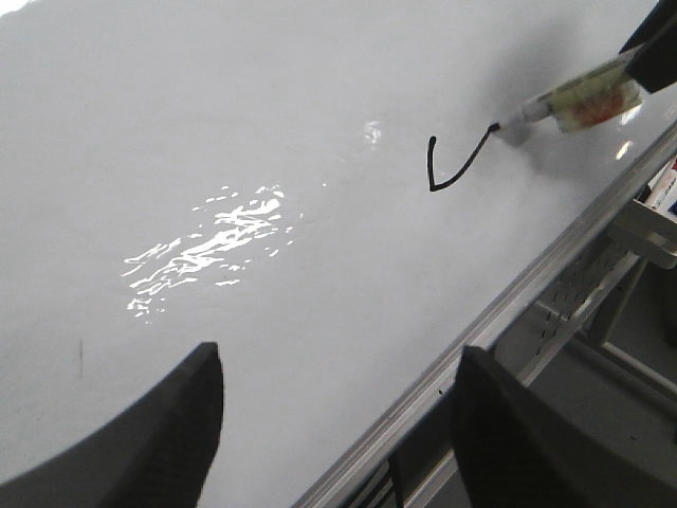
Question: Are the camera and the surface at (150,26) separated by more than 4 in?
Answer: Yep.

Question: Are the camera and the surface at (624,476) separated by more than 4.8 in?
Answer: Nope.

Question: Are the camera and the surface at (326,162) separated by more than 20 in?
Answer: Nope.

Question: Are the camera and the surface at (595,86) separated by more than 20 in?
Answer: Nope.

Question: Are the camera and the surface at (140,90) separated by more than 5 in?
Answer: Yep.

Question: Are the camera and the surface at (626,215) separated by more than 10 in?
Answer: Yep.

